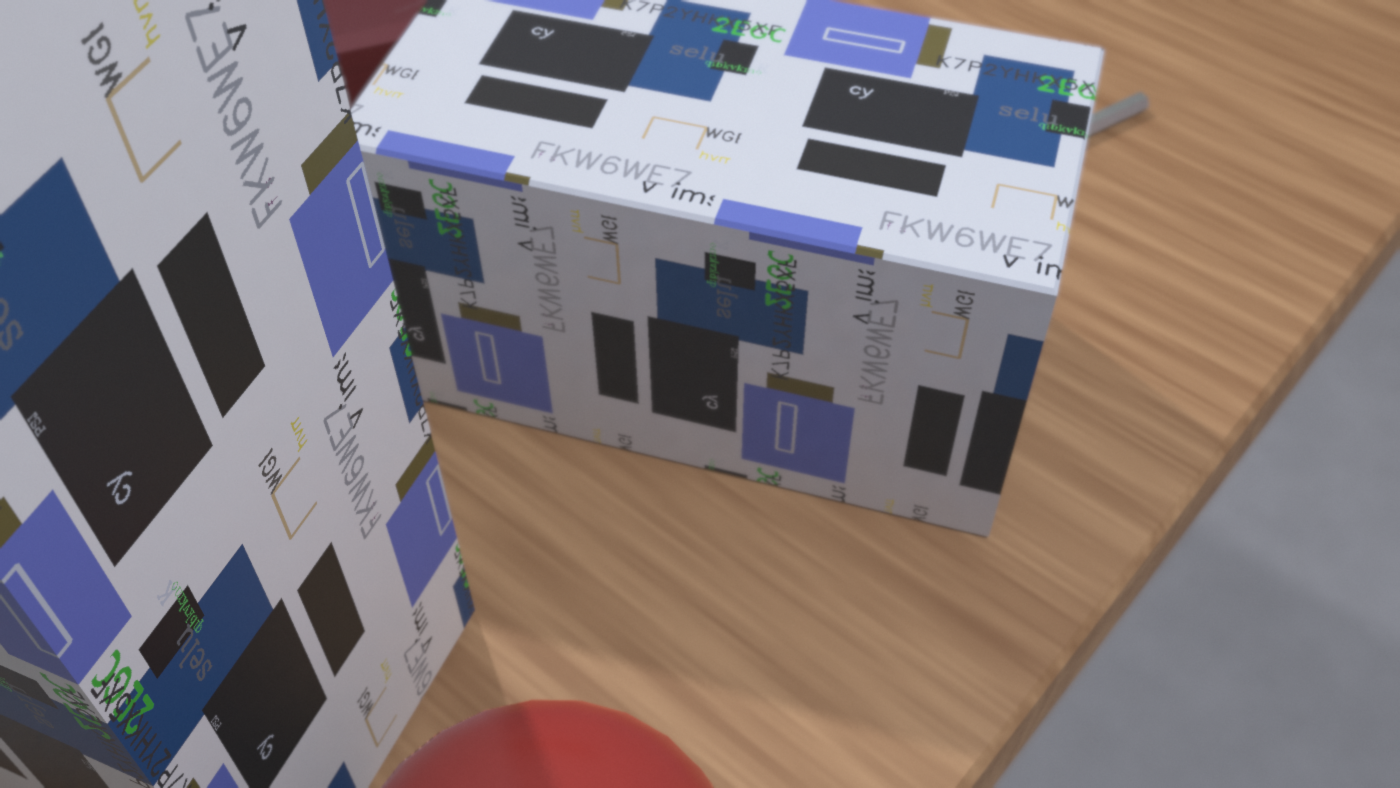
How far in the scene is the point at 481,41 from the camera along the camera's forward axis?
27.2cm

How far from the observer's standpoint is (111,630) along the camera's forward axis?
0.543ft

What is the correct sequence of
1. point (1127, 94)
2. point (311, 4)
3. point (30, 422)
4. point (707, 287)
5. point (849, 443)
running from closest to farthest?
point (30, 422)
point (311, 4)
point (707, 287)
point (849, 443)
point (1127, 94)

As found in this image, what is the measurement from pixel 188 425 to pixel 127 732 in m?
0.041

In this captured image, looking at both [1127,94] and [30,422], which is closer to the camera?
[30,422]

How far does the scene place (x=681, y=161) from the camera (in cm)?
25.0

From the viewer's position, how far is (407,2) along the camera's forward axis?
39.7 cm

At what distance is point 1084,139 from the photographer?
0.833 feet

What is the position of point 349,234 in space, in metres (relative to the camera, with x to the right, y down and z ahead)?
(-0.047, -0.021, 0.188)

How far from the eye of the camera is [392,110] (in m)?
0.259

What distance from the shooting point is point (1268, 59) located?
384 millimetres

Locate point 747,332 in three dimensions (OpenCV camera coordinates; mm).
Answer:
(9, -11, 260)

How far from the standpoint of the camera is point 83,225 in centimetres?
14.0

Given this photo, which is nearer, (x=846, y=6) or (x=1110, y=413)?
(x=846, y=6)

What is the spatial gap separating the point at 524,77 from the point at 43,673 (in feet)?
0.469

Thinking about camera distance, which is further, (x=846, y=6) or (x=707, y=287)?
(x=846, y=6)

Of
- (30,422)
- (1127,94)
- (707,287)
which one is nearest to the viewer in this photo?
(30,422)

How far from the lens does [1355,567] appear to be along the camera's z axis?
46.55 inches

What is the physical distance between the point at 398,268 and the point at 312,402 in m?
0.088

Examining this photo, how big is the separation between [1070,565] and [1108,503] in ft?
0.060

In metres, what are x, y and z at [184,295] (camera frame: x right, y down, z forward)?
(-0.058, -0.011, 0.159)

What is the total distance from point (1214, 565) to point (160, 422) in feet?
3.754

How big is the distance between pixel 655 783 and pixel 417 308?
12.2cm
